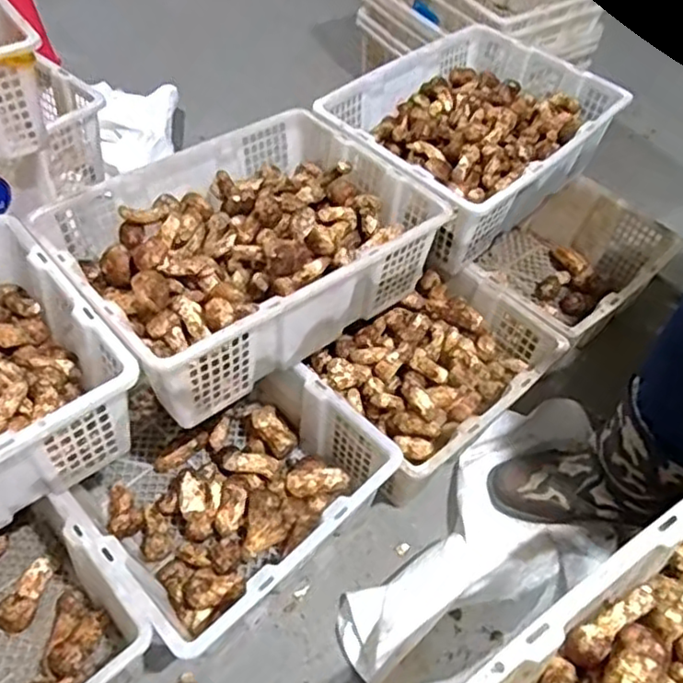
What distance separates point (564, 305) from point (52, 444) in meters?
0.920

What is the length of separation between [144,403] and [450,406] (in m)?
0.480

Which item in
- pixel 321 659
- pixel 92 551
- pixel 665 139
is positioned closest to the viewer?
pixel 92 551

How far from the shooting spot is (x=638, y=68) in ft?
5.120

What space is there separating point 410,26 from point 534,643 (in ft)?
4.520

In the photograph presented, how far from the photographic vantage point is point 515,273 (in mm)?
1282

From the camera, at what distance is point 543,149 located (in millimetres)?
1076

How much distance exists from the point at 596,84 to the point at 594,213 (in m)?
0.229

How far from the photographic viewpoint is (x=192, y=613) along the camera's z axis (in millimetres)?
840

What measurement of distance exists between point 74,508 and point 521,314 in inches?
27.08

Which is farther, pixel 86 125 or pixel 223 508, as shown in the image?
pixel 86 125

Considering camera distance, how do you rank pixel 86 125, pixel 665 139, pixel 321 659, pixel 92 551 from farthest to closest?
pixel 665 139, pixel 86 125, pixel 321 659, pixel 92 551

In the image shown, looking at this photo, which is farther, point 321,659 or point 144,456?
point 144,456

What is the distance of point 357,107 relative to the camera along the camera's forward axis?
1.115m

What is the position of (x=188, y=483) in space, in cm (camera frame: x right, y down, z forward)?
(-21.3, 19.7, 90.8)

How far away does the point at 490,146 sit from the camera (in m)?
1.058

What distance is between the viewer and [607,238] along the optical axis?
4.123 ft

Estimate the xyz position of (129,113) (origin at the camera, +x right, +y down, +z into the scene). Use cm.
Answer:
(-49.3, -52.9, 152.1)

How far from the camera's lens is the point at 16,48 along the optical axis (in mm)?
812

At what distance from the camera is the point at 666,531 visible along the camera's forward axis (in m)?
0.565

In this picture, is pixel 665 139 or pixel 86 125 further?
pixel 665 139

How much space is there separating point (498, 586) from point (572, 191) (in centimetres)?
73.9

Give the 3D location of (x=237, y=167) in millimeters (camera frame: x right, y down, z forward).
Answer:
(-165, -273, 1032)
